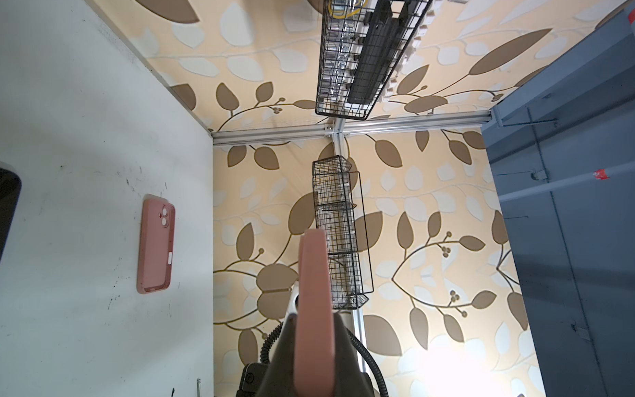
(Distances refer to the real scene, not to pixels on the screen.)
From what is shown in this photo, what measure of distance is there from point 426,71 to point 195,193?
2.147 ft

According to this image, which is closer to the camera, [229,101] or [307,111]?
[229,101]

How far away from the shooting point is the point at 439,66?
0.569m

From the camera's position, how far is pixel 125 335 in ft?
1.089

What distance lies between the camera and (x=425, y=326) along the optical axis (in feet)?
2.291

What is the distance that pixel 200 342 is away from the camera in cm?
54.6

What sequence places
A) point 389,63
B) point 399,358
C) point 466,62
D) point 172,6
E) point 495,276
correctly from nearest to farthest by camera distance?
point 389,63, point 172,6, point 466,62, point 399,358, point 495,276

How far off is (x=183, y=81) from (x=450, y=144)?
838mm

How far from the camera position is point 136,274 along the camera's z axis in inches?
14.28

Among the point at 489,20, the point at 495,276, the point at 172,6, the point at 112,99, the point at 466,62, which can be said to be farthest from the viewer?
the point at 495,276

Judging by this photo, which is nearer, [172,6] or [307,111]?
[172,6]

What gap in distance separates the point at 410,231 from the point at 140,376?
71.7 cm

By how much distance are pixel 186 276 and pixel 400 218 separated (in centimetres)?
62.5

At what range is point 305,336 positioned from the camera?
0.210 ft

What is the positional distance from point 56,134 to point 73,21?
14.8 cm

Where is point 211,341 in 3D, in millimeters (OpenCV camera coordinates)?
(-280, 352, 601)

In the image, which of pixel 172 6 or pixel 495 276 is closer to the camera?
pixel 172 6

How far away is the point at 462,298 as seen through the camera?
0.718m

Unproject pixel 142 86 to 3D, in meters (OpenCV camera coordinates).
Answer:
(-0.318, -0.190, 0.410)

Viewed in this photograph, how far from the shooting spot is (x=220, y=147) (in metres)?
0.782

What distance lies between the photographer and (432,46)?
50.2 centimetres

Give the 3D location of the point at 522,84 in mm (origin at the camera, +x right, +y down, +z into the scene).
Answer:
(598, -311, 675)

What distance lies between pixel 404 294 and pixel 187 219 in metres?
0.642
